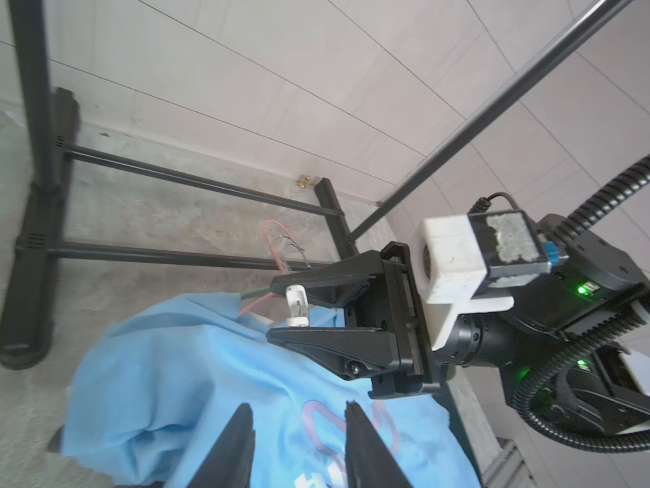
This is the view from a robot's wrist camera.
Looking through the camera, pixel (44, 469) is about 215 millimeters away.
From where the picture was taken, pixel (436, 437) is about 349 millimeters away.
From the viewpoint of this photo, pixel (68, 372) is 258 millimeters away.
Of pixel (234, 236) and pixel (571, 83), the one sitting further away is pixel (571, 83).
Between pixel (366, 111) and pixel (587, 32), the object deeper in the scene is pixel (366, 111).
The estimated distance from pixel (234, 236) to pixel (587, 32) is 575 millimeters.
